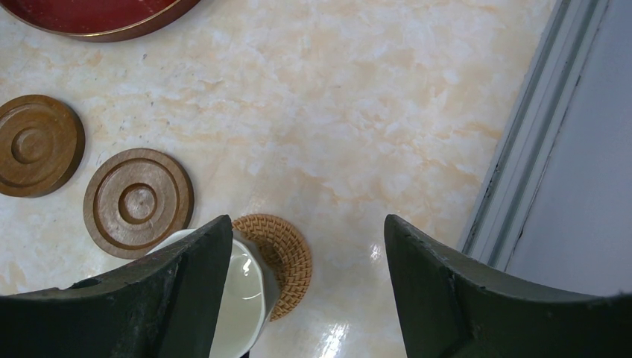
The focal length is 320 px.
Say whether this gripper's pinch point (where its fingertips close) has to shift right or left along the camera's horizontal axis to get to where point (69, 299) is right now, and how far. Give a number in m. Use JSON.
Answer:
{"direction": "left", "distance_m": 0.040}

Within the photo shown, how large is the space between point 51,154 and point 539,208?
504 millimetres

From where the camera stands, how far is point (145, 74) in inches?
13.61

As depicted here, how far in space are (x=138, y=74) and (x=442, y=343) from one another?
38.0cm

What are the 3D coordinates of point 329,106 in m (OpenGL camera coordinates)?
(0.013, 0.076, -0.327)

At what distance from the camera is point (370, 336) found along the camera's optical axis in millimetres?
291

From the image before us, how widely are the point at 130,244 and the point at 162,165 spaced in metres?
0.082

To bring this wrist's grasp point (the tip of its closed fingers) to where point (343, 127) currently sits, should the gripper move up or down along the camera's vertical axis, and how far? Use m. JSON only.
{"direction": "up", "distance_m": 0.074}

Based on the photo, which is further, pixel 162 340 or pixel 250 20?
pixel 250 20

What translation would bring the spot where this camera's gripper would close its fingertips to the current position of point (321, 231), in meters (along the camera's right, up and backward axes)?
(0.009, -0.028, -0.159)

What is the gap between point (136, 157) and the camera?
1.058 feet

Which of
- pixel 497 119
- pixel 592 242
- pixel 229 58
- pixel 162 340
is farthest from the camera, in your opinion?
pixel 229 58

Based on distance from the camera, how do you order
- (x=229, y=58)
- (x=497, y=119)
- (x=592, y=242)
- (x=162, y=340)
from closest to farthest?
1. (x=162, y=340)
2. (x=592, y=242)
3. (x=497, y=119)
4. (x=229, y=58)

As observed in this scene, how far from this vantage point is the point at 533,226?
321 millimetres

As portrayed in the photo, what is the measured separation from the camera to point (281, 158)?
0.322m

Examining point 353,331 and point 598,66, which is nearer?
point 353,331

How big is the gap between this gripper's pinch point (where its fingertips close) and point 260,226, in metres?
0.169

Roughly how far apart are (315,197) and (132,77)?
0.239 metres

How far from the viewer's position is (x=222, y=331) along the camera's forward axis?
226 mm

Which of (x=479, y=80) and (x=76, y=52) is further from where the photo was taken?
(x=76, y=52)

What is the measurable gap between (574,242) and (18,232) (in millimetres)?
541

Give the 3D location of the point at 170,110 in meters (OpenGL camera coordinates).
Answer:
(-0.154, 0.075, -0.338)

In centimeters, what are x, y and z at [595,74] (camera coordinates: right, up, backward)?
(28.9, 11.0, -32.9)

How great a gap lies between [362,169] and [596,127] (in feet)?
0.757

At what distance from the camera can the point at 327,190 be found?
1.029ft

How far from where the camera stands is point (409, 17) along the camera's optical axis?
1.103 ft

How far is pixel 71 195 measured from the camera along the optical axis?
1.085 feet
